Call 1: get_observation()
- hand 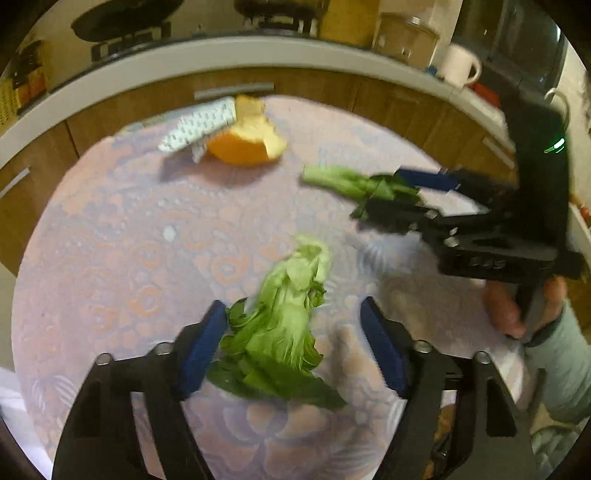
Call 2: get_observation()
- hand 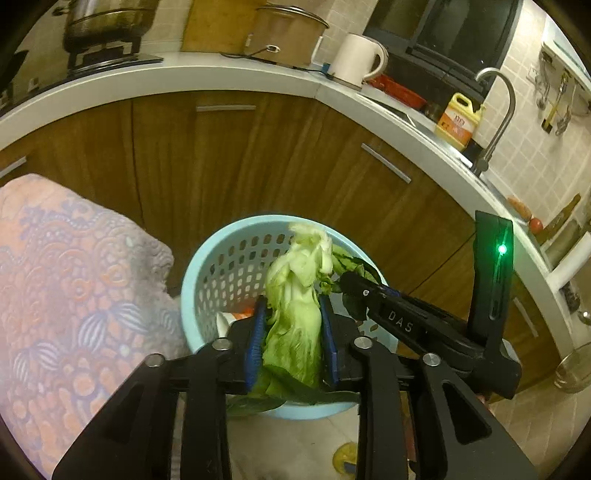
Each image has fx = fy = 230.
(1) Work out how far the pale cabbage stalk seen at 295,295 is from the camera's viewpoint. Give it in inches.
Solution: 4.1 inches.
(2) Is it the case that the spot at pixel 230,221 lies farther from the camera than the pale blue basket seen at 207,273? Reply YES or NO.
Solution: YES.
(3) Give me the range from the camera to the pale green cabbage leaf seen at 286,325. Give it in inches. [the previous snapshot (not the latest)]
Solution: 4.7 inches.
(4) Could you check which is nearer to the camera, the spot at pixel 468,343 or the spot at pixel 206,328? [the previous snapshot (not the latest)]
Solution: The spot at pixel 206,328.
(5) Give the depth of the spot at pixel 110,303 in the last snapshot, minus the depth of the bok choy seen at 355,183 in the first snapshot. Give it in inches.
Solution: -2.6 inches.
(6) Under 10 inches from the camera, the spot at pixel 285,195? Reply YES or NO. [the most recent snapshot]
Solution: NO.
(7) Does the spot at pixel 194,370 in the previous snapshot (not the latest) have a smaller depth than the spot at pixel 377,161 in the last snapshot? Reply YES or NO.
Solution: YES.
